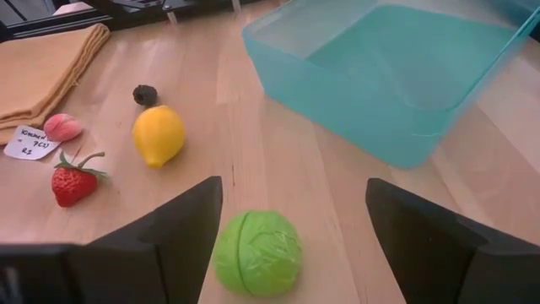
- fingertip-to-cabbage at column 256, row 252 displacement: left by 17 mm, down by 48 mm, forward by 22 mm
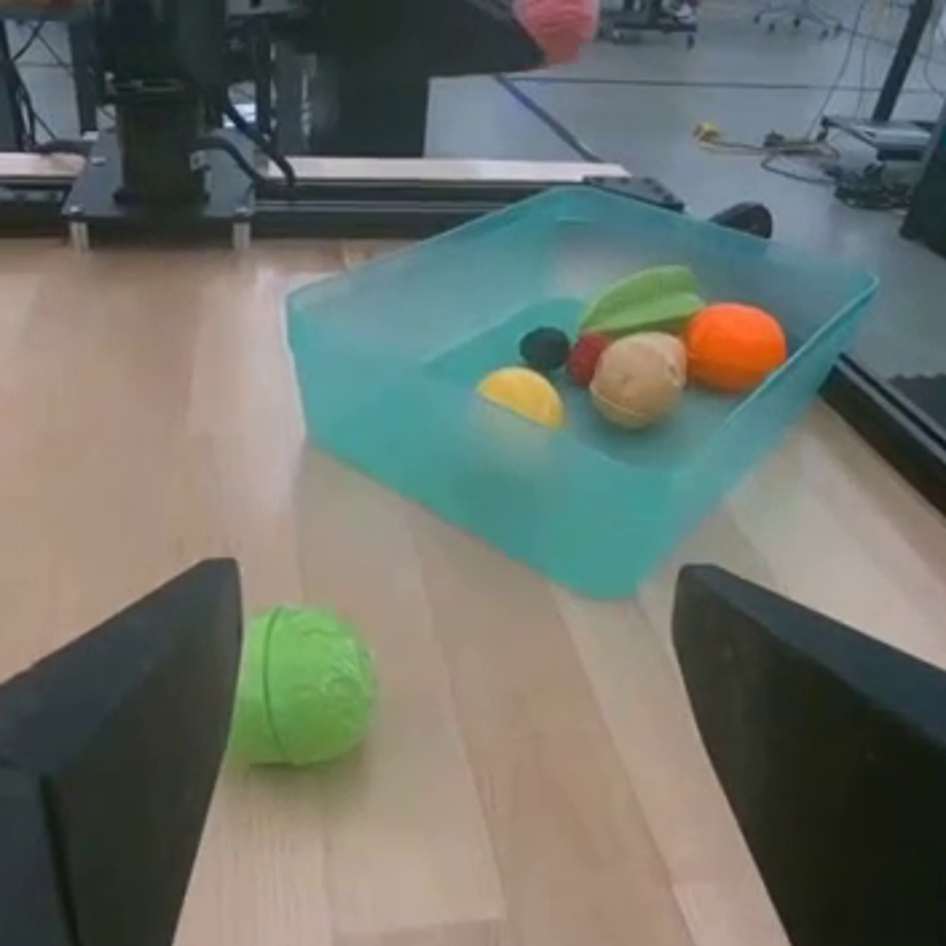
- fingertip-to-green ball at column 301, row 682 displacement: left by 32 mm, down by 89 mm, forward by 119 mm
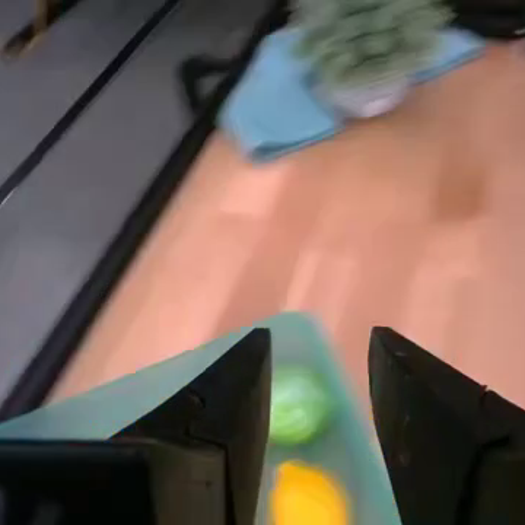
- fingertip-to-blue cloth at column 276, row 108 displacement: left by 16 mm, up by 42 mm, forward by 448 mm
